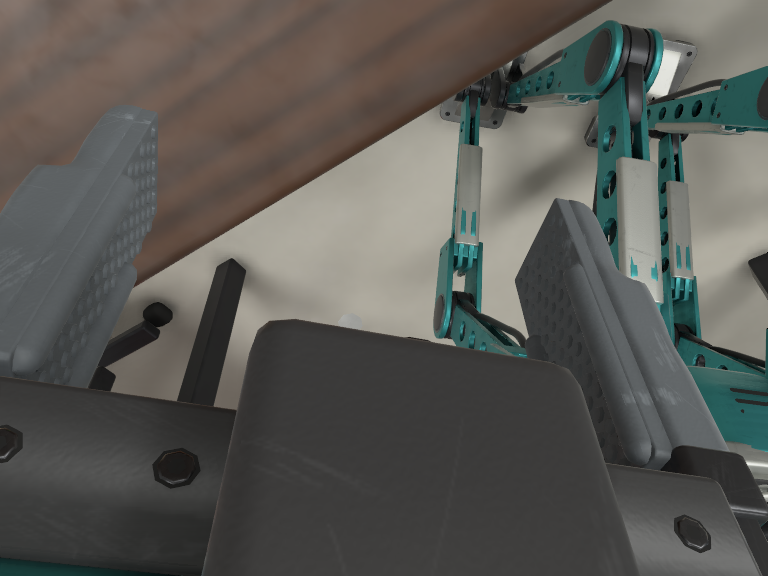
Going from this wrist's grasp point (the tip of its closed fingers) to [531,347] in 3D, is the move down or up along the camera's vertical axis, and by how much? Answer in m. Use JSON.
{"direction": "down", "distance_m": 0.035}

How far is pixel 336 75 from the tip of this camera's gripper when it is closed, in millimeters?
190

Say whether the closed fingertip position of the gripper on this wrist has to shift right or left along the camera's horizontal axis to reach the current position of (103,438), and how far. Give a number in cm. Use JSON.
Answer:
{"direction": "left", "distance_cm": 2.3}

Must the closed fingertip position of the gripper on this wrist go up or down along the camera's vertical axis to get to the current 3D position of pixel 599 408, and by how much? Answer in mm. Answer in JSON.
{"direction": "down", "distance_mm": 43}

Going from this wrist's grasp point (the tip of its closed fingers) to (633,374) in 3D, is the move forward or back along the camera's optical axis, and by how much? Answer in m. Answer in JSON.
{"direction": "back", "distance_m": 0.045}

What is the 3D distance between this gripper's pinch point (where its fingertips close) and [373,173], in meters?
1.09

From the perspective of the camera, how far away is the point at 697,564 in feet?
0.24

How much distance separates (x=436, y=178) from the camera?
4.059 ft

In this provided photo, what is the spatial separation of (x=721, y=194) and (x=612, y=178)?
0.78 m

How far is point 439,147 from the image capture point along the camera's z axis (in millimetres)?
1190

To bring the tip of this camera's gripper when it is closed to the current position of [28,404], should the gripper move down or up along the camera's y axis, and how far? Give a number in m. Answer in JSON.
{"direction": "down", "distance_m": 0.033}

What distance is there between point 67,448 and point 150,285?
4.785 ft

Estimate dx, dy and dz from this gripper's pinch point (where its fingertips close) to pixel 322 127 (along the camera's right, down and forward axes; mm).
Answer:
(-26, -67, 187)

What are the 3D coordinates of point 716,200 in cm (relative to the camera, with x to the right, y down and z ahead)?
(67.3, -17.7, 127.2)

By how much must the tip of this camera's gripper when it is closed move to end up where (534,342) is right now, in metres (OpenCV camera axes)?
(0.043, 0.034, -0.009)

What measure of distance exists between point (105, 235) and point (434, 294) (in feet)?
4.45

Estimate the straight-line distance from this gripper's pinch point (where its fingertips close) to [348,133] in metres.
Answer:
0.20

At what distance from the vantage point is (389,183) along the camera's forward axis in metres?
1.25

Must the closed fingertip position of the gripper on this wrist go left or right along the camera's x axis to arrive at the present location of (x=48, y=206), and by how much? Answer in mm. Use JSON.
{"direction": "left", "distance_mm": 49}

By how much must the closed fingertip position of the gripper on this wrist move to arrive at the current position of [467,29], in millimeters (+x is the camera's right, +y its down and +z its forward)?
(48, -106, 151)
